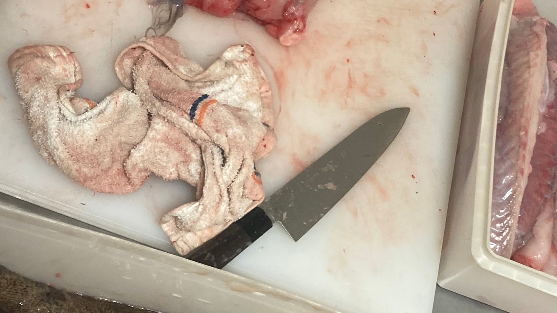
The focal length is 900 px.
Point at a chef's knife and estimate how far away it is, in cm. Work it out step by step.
Pixel: (307, 191)
Opposite edges: (200, 262), (407, 116)
Size in the image = sqrt((407 - 200)^2 + (262 - 116)^2) = 253 px
Real size: about 24.3 cm
Depth = focal length * real size / size in the image = 900 * 24.3 / 253 = 86.4 cm
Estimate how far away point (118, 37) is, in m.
0.84
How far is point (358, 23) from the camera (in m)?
0.97
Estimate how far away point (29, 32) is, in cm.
81.2
